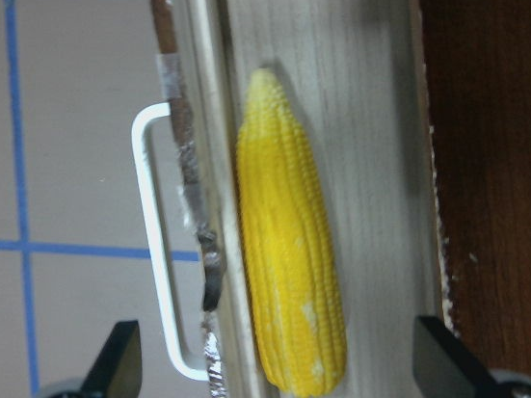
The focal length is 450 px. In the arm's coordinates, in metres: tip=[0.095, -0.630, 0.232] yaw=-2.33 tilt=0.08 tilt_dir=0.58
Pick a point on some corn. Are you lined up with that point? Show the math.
Corn: at (295, 294)
Going straight down, the gripper lands at: (274, 264)
Error right in the image ≈ 0.010 m
Error up in the image ≈ -0.017 m
Image right, in the arm's axes = (cos(yaw), sin(yaw)) = (cos(-2.33), sin(-2.33)) = (-0.688, -0.725)
Image up, in the arm's axes = (-sin(yaw), cos(yaw)) = (0.725, -0.688)
Move = error right * image right + error up * image up = 0.010 * (-0.688, -0.725) + (-0.017) * (0.725, -0.688) = (-0.019, 0.004) m
Goal = tip + move = (0.095, -0.630) + (-0.019, 0.004) = (0.076, -0.626) m
Distance to move = sqrt((-0.019)^2 + 0.004^2) = 0.019 m
Lined up (within 0.02 m)? 0.019 < 0.02, so yes
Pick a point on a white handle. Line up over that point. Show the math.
White handle: at (169, 308)
Going straight down, the gripper lands at: (274, 264)
Error right in the image ≈ -0.064 m
Error up in the image ≈ -0.036 m
Image right, in the arm's axes = (cos(yaw), sin(yaw)) = (cos(-2.33), sin(-2.33)) = (-0.688, -0.725)
Image up, in the arm's axes = (-sin(yaw), cos(yaw)) = (0.725, -0.688)
Move = error right * image right + error up * image up = -0.064 * (-0.688, -0.725) + (-0.036) * (0.725, -0.688) = (0.018, 0.071) m
Goal = tip + move = (0.095, -0.630) + (0.018, 0.071) = (0.113, -0.559) m
Distance to move = sqrt(0.018^2 + 0.071^2) = 0.073 m
Lined up already (within 0.02 m)? 0.073 >= 0.02, so no
